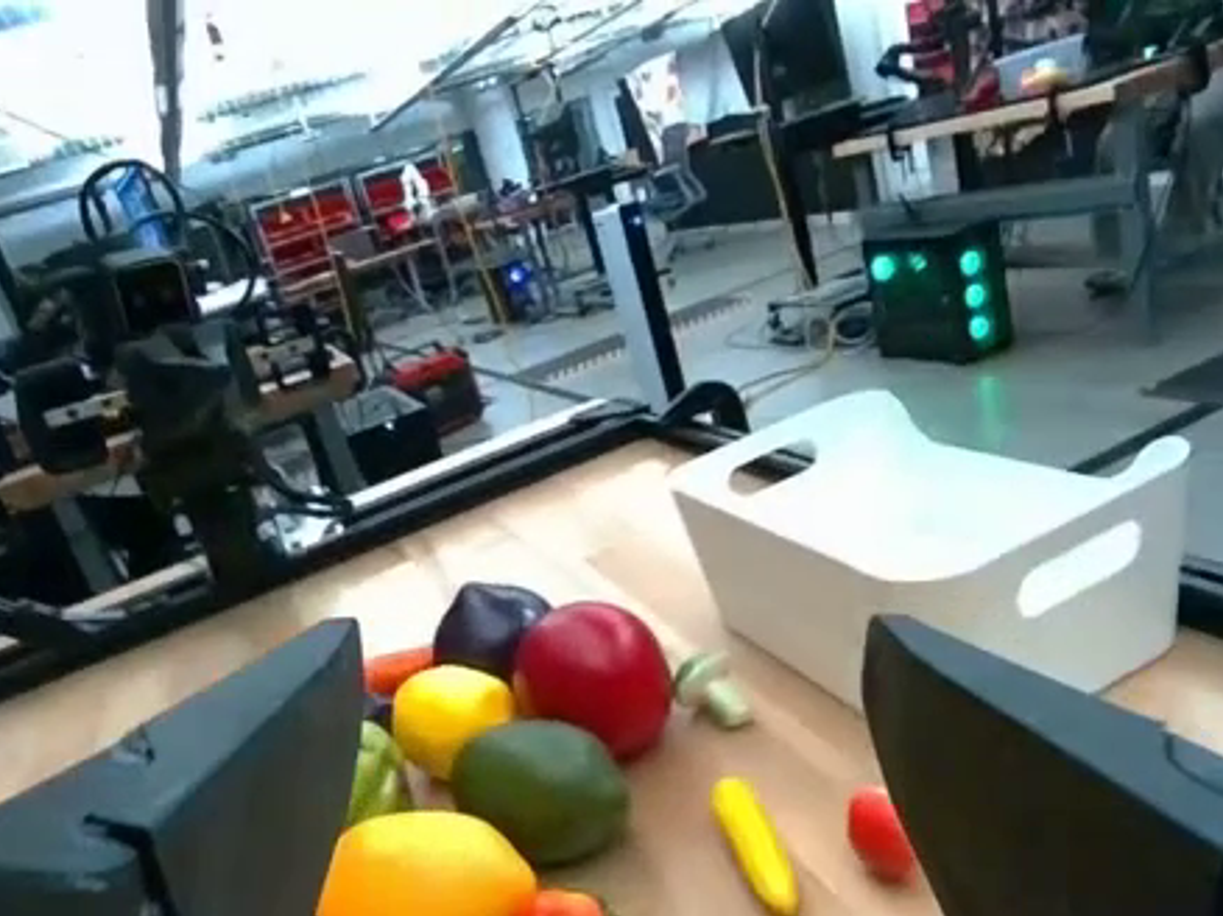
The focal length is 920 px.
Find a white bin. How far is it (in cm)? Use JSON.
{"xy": [992, 545], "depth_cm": 30.6}
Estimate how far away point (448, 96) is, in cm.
488.7
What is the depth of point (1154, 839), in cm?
6.4
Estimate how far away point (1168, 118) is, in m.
3.236
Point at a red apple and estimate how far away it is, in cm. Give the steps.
Location: (590, 660)
Edges: (525, 631), (665, 708)
Apparent size = √((665 − 525)² + (708 − 631)²) = 160 px
True size ≈ 6.9 cm
Distance = focal length × true size / apparent size = 920 × 6.9 / 160 = 39.7 cm
